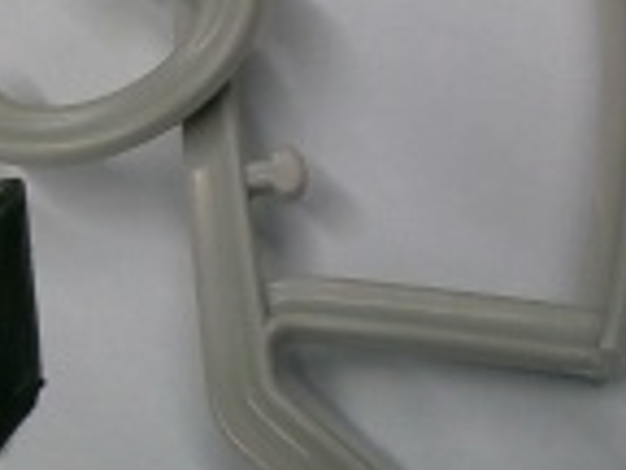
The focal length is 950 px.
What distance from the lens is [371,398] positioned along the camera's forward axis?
5.94 inches

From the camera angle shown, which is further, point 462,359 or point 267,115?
point 267,115

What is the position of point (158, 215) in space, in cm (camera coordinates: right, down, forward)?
(-2.8, -0.4, 17.6)

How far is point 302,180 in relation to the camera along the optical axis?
16.4 centimetres

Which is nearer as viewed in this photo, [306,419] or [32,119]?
[306,419]

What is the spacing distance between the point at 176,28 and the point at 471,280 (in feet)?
0.282

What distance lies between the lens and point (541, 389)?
0.482 ft

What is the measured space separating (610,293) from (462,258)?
0.026 meters

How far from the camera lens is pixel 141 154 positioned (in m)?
0.185

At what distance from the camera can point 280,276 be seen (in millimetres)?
165

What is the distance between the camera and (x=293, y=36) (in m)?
0.194

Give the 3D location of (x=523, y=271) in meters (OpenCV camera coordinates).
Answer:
(0.036, 0.006, 0.158)

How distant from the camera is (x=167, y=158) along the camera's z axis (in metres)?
0.183

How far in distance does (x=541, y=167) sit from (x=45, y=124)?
0.090 m

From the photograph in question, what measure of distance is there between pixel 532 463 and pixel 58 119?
0.101m

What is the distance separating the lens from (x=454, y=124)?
176 millimetres

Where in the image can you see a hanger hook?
(128,119)

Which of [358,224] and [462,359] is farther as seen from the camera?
[358,224]
